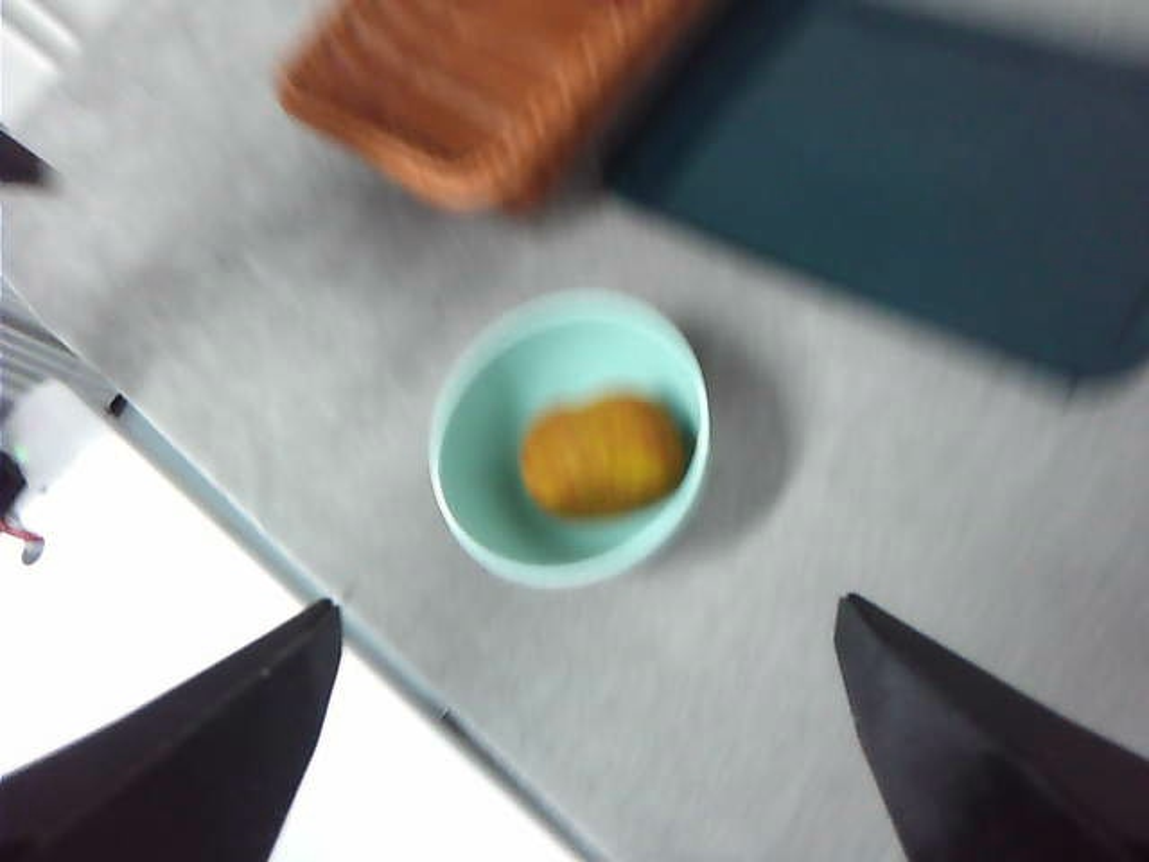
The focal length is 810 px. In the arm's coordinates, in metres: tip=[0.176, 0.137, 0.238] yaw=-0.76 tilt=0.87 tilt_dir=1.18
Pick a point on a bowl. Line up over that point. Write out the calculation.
Bowl: pixel (469, 487)
Where the gripper would land: (809, 726)
Gap right in the picture ≈ -0.126 m
Gap up in the picture ≈ 0.096 m
Picture right, in the arm's axes = (cos(yaw), sin(yaw)) = (cos(-0.76), sin(-0.76)) = (0.725, -0.689)
Picture up, in the arm's axes = (-sin(yaw), cos(yaw)) = (0.689, 0.725)
Move = gap right × picture right + gap up × picture up = -0.126 × (0.725, -0.689) + 0.096 × (0.689, 0.725) = (-0.025, 0.156) m
Goal = tip + move = (0.176, 0.137) + (-0.025, 0.156) = (0.151, 0.293) m
Length of the move = √((-0.025)² + 0.156²) = 0.158 m
Lined up before the move (within 0.02 m)? 0.158 ≥ 0.02, so no
